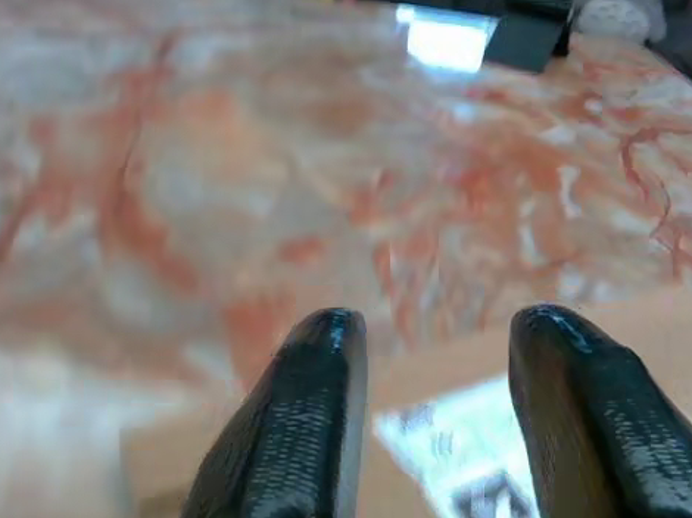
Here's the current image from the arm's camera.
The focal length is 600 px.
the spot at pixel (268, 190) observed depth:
13.0 inches
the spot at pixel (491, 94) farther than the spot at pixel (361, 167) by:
5.7 inches
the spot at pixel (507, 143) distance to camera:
16.6 inches
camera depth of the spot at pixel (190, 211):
12.0 inches
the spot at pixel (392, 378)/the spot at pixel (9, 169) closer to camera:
the spot at pixel (392, 378)
